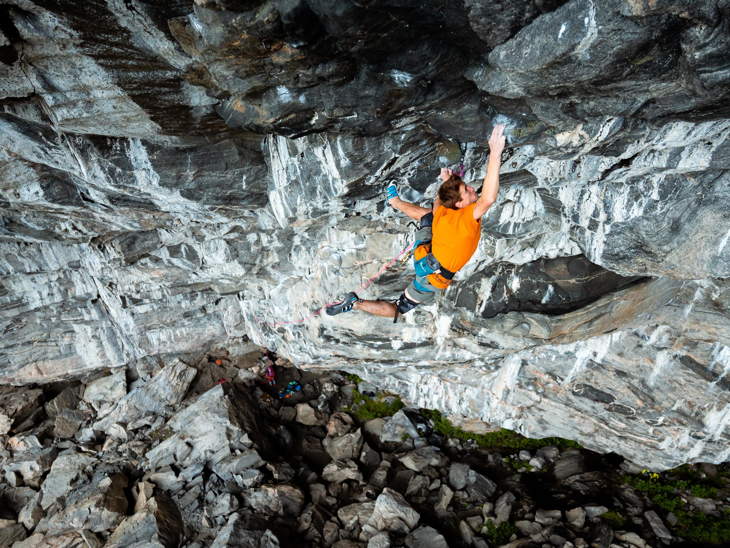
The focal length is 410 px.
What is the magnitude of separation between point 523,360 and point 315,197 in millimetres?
5119

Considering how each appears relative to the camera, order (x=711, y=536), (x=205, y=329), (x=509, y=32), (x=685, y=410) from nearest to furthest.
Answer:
(x=509, y=32) < (x=685, y=410) < (x=711, y=536) < (x=205, y=329)

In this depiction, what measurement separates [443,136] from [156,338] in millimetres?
9507

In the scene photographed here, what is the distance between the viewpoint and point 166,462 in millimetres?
8966

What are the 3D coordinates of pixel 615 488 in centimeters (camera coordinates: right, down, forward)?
(517, 447, 888)

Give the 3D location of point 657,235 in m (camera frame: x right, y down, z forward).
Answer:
(3.19, -0.42, 4.74)

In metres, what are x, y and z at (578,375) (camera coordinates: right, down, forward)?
(3.69, 1.77, 7.40)

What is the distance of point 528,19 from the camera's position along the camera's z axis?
2.87m

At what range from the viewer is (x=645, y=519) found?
27.0ft

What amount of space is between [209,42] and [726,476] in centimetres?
1220

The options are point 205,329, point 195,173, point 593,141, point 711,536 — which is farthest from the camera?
point 205,329

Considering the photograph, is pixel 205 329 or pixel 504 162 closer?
pixel 504 162

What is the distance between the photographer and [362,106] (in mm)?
3868

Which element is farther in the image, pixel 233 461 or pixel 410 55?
pixel 233 461

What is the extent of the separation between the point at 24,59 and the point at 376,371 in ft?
27.4

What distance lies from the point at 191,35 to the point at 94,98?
143 centimetres

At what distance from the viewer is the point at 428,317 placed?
7648mm

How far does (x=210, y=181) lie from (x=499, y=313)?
5.06 meters

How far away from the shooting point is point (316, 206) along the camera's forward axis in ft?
18.5

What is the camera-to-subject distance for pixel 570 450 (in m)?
9.62

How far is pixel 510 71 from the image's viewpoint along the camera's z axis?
3.15 m

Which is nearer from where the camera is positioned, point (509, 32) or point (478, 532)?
point (509, 32)

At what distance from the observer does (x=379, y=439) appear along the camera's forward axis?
10301 millimetres
